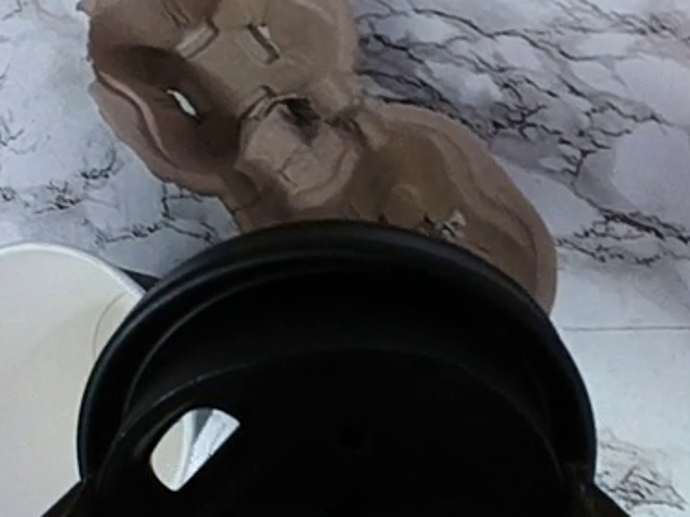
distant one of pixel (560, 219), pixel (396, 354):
pixel (560, 219)
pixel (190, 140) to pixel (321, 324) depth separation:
6.3 in
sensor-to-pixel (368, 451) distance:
3.3 in
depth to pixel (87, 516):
3.4 in
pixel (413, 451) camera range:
3.3 in
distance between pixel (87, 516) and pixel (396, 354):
2.1 in
